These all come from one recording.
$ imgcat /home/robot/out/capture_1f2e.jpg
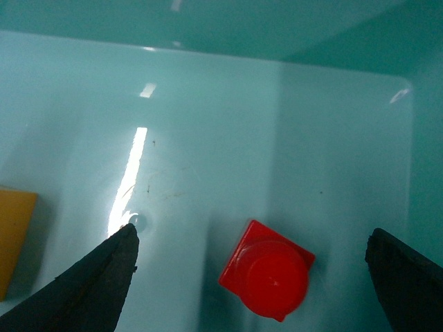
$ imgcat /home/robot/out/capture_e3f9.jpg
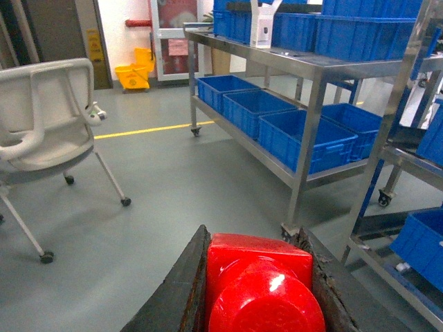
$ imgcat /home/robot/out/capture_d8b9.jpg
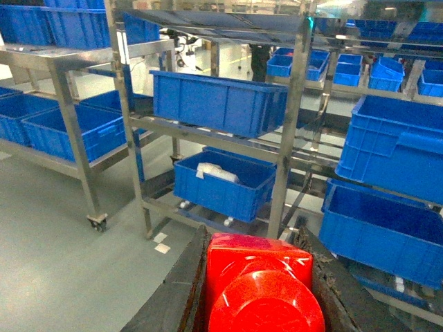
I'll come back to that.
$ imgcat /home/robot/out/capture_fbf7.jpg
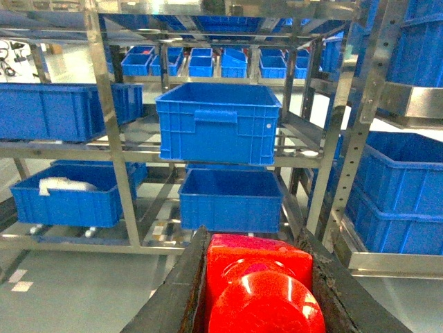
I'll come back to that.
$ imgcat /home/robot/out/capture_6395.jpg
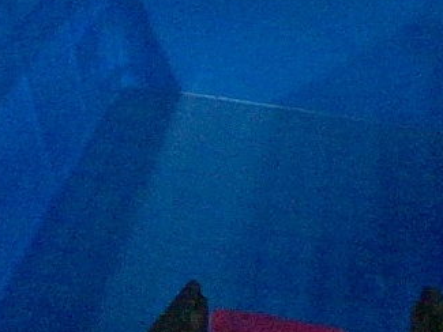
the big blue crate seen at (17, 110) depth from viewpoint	304 mm
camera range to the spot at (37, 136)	332 mm
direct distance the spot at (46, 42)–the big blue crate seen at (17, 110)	50 mm
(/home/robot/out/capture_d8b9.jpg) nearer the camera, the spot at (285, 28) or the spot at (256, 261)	The spot at (256, 261)
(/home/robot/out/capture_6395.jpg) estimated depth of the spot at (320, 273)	356 mm
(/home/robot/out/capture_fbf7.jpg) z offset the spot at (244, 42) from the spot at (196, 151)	407 mm
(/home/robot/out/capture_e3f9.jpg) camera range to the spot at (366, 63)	1074 mm
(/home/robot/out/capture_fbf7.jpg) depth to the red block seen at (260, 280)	68 mm
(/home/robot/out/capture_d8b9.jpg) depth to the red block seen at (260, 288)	68 mm
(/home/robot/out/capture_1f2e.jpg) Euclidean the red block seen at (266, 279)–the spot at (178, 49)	141 mm
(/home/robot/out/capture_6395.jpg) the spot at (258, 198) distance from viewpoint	402 mm
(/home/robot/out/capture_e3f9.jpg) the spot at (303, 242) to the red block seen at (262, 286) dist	32 mm
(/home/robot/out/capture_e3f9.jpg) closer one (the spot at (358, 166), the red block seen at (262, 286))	The red block seen at (262, 286)
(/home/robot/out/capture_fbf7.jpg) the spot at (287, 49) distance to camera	1309 mm
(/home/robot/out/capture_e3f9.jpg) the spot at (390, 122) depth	886 mm
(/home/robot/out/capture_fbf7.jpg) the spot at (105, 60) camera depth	758 mm
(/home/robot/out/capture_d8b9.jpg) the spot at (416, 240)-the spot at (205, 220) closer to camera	The spot at (416, 240)
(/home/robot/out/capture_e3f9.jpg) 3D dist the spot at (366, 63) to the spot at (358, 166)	534 mm
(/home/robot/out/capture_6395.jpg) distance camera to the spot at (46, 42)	329 mm
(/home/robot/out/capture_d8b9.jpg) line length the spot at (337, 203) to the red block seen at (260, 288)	1360 mm
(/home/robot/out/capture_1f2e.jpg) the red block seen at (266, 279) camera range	100 mm
